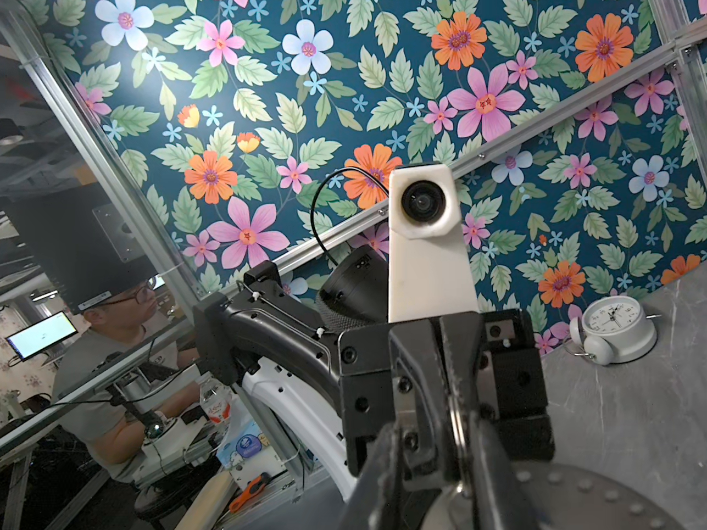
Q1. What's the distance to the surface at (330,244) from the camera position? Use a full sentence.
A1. The z-distance from the camera to the surface at (330,244) is 0.716 m.

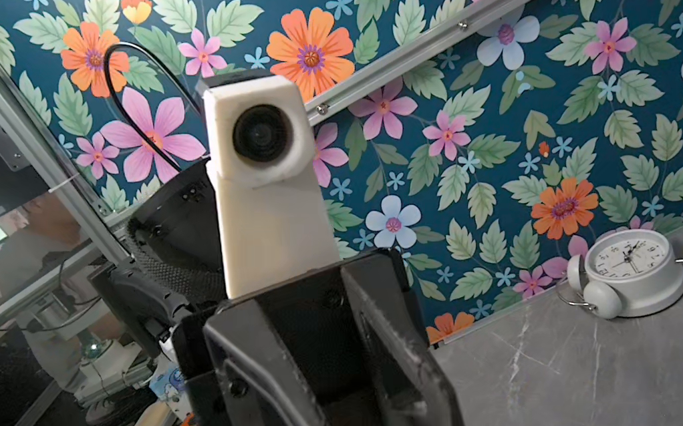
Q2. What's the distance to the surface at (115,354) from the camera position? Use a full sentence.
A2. The z-distance from the camera to the surface at (115,354) is 1.303 m.

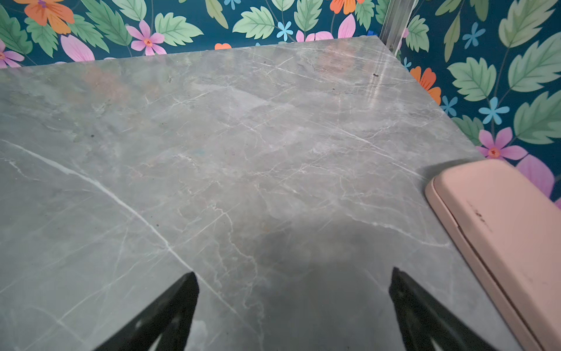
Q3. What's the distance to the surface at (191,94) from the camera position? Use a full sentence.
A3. The z-distance from the camera to the surface at (191,94) is 0.282 m.

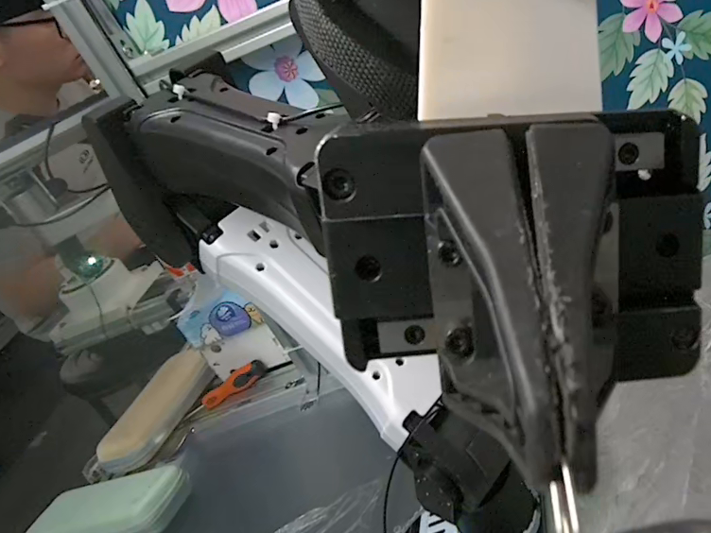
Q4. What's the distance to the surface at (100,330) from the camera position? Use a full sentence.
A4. The z-distance from the camera to the surface at (100,330) is 1.396 m.

